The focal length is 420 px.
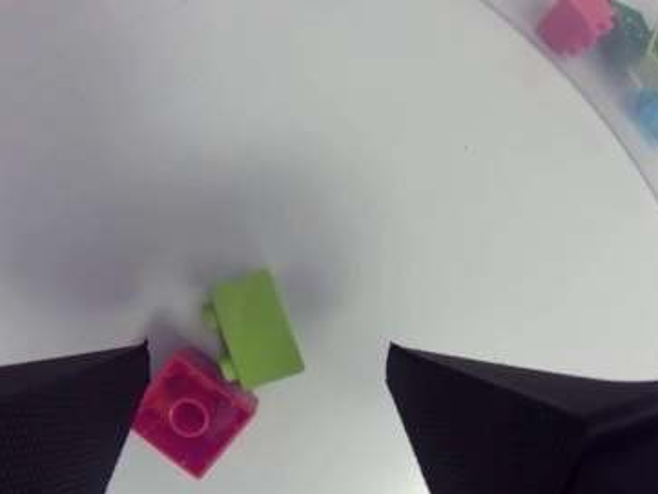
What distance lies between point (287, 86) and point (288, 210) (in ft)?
0.169

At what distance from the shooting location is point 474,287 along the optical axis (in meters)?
0.155

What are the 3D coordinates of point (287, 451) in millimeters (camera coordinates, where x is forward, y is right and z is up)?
(140, -14, -75)

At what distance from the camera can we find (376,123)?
16.0 centimetres

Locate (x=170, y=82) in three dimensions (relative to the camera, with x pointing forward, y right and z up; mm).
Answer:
(153, -64, 69)

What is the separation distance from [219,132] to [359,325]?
90 millimetres

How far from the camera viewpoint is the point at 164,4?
15.8cm

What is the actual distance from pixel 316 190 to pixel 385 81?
57 mm

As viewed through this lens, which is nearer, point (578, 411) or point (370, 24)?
point (578, 411)

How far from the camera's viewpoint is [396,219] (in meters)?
0.155

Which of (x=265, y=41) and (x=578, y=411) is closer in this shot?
(x=578, y=411)

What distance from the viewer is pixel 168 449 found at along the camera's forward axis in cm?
11.6

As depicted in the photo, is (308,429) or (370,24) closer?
(308,429)

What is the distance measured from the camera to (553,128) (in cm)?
17.0

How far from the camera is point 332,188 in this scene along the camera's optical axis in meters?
0.154

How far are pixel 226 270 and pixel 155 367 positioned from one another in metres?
0.045

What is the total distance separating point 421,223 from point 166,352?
10.7 cm

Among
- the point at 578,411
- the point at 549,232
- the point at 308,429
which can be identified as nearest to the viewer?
the point at 578,411

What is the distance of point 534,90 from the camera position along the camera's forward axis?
172mm

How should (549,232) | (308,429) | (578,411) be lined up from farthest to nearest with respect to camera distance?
(549,232) > (308,429) > (578,411)

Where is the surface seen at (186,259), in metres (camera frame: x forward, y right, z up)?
(0.145, -0.051, -0.005)

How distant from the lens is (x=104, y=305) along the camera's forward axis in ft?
0.456

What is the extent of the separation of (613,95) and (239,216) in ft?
0.678
